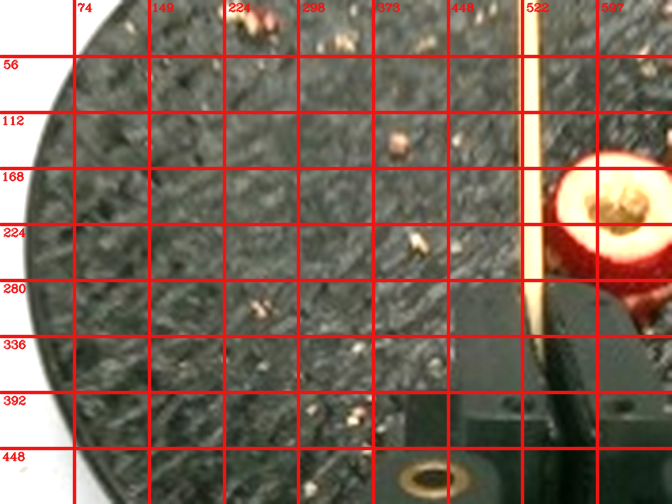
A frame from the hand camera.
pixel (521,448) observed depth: 0.08 m.
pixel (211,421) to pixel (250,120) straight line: 0.07 m.
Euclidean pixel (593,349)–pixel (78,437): 0.08 m.
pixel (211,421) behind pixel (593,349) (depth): 0.05 m.
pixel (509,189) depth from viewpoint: 0.17 m.
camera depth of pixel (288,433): 0.14 m.
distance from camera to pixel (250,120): 0.18 m.
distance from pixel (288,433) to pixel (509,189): 0.07 m.
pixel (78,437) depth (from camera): 0.13 m.
